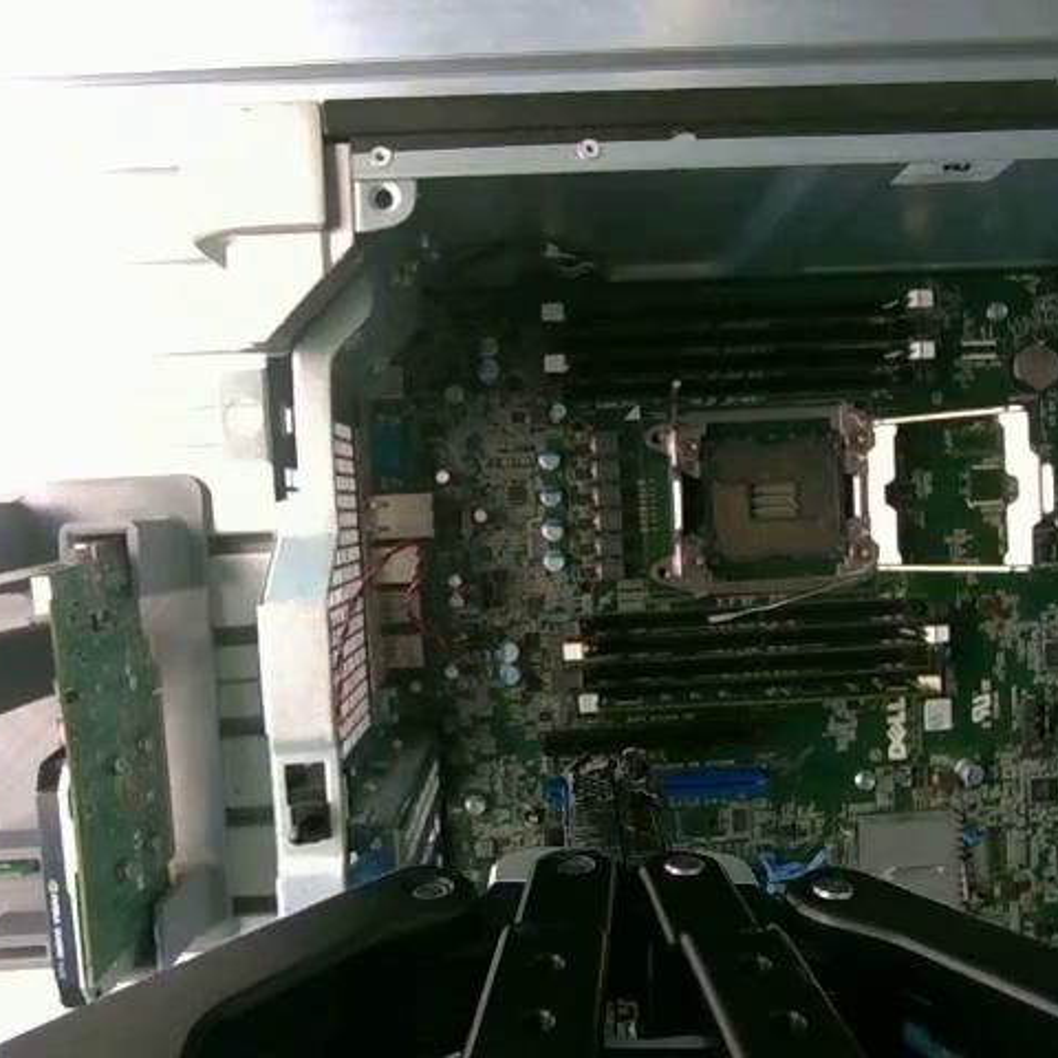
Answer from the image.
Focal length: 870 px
Q1. Am I right that the CPU socket at <768, 501> is wider than 5.5 centimetres? (yes/no)
A1. yes

